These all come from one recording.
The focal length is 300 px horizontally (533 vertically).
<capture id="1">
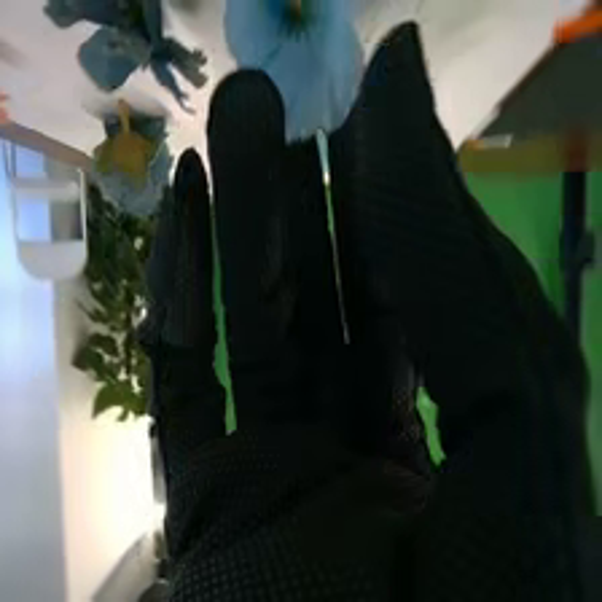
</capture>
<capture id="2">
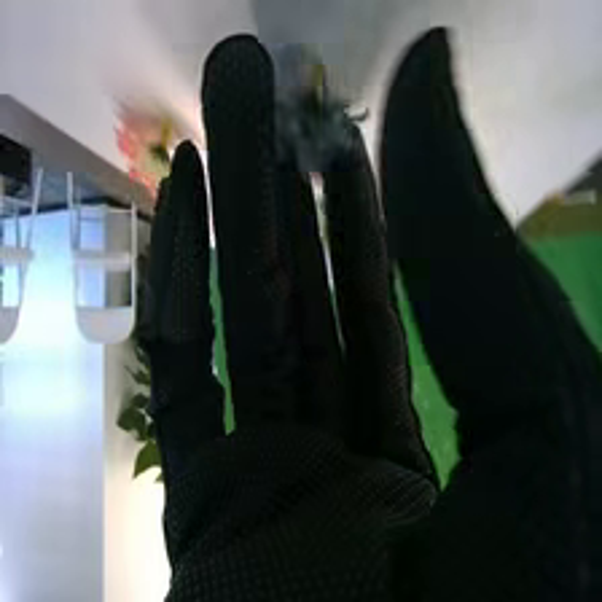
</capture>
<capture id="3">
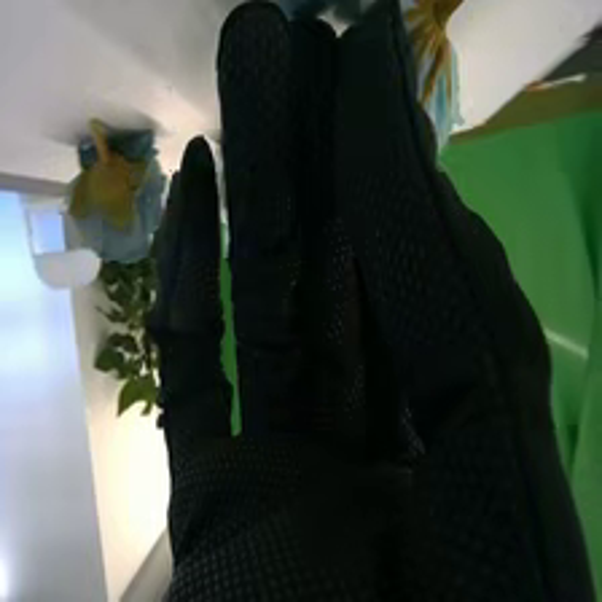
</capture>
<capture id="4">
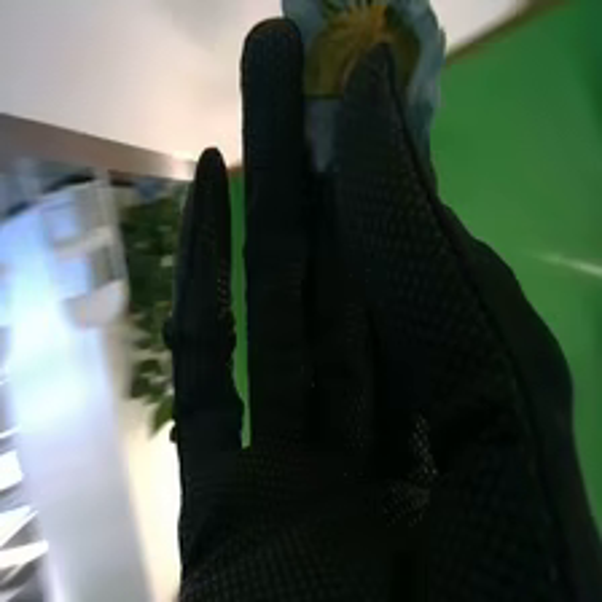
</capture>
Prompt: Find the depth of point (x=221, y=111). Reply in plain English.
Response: From the lens, point (x=221, y=111) is about 225mm away.

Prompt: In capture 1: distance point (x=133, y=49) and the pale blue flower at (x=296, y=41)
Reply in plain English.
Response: distance from point (x=133, y=49) to the pale blue flower at (x=296, y=41) is roughly 50mm

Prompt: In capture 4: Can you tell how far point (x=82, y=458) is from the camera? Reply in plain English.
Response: From the lens, point (x=82, y=458) is about 2624mm away.

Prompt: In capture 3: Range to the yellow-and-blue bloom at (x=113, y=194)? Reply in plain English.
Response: The yellow-and-blue bloom at (x=113, y=194) is at a depth of 136mm.

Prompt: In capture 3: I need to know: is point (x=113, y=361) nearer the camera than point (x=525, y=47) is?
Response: Nope.

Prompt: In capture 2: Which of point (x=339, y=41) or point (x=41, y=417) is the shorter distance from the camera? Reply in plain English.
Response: Between point (x=339, y=41) and point (x=41, y=417), the lens is nearest to point (x=339, y=41).

